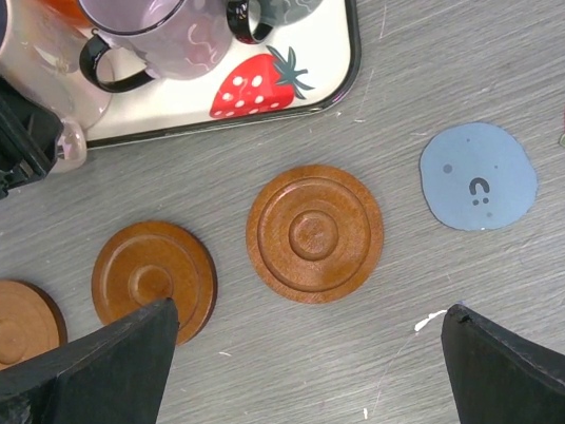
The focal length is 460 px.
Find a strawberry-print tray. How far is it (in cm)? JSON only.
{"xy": [283, 78], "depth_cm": 37.2}
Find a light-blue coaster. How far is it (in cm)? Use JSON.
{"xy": [478, 173], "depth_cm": 35.0}
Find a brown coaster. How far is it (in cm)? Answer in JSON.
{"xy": [313, 222], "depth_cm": 36.3}
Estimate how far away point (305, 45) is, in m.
0.369
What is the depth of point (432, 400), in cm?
35.6
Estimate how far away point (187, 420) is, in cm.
38.5
